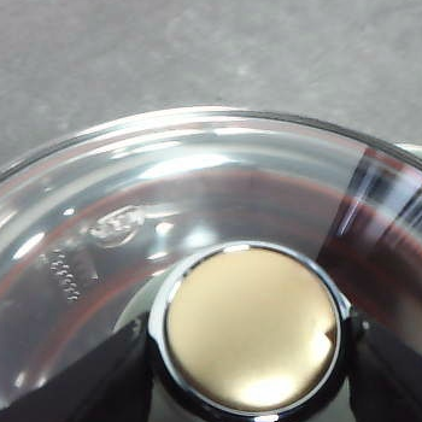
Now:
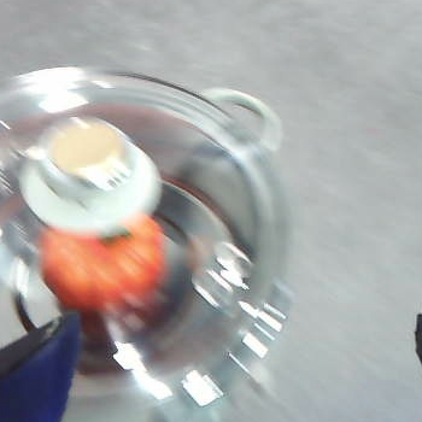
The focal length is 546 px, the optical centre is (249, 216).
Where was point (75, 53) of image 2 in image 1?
[156, 80]
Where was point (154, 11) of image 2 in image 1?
[252, 24]
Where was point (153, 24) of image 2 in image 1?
[252, 41]
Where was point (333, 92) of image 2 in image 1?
out of view
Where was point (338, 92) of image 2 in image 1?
out of view
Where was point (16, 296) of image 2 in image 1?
out of view
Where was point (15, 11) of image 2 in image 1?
[80, 26]
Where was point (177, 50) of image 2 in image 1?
[284, 74]
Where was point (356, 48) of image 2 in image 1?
out of view
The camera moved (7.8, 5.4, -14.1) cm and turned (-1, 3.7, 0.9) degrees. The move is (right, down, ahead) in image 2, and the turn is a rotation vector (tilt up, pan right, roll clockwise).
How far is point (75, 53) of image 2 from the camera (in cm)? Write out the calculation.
Same point in image 1: (156, 80)
Lens distortion: small
Corrected for the turn = (156, 80) rotated by (1, -3.7, -0.9) degrees = (116, 70)
Shift in x = 116 − 75 = 41 px
Pixels from centre = 116 − 249 = -133 px
Depth = (focal length × move right − pixels from centre × move ahead) / shift = (546 × 7.8 − (-133) × (-14.1)) / 41 = (4258.8 − 1875.3) / 41 = 2383.5 / 41 = 58.1 cm
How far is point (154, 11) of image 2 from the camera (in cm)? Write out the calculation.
Same point in image 1: (252, 24)
Lens distortion: small
Corrected for the turn = (252, 24) rotated by (1, -3.7, -0.9) degrees = (213, 13)
Shift in x = 213 − 154 = 59 px
Pixels from centre = 213 − 249 = -36 px
Depth = (focal length × move right − pixels from centre × move ahead) / shift = (546 × 7.8 − (-36) × (-14.1)) / 59 = (4258.8 − 507.6) / 59 = 3751.2 / 59 = 63.6 cm
